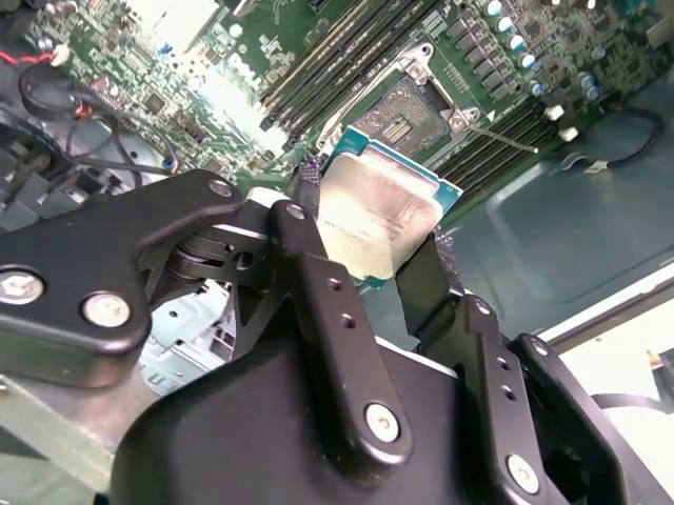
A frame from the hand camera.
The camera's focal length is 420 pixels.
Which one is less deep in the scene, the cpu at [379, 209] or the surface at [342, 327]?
the surface at [342, 327]
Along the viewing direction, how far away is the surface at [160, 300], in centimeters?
approx. 9.5 cm
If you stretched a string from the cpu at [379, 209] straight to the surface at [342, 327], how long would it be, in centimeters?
approx. 7.3 cm
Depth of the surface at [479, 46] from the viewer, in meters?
approx. 0.265 m
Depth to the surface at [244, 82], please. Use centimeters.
approx. 28.6 cm
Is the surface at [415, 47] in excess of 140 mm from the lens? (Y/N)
Y
